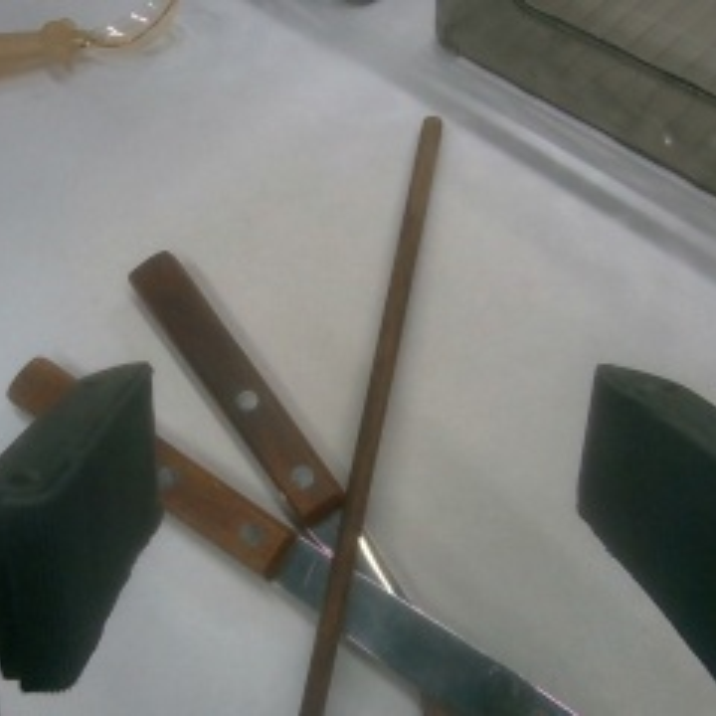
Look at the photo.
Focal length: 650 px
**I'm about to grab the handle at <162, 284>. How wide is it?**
14 mm.

